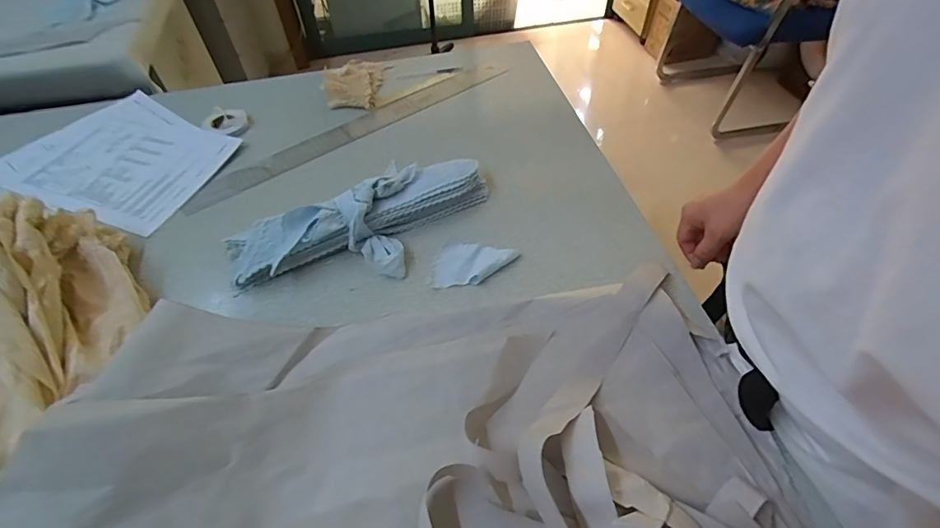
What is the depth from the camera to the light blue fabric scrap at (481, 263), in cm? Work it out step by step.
Edge pixels: (432, 264), (518, 256)
Physical size across the view ≈ 10.8 cm
Apparent size = √((518 - 432)² + (264 - 256)²) = 86 px
Focal length ≈ 470 px
Depth = focal length · physical size / apparent size = 470 · 10.8 / 86 = 59.0 cm
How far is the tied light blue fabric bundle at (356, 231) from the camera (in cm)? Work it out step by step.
Edge pixels: (233, 292), (485, 184)
Physical size across the view ≈ 34.8 cm
Apparent size = √((485 - 233)² + (292 - 184)²) = 274 px
Depth = focal length · physical size / apparent size = 470 · 34.8 / 274 = 59.7 cm
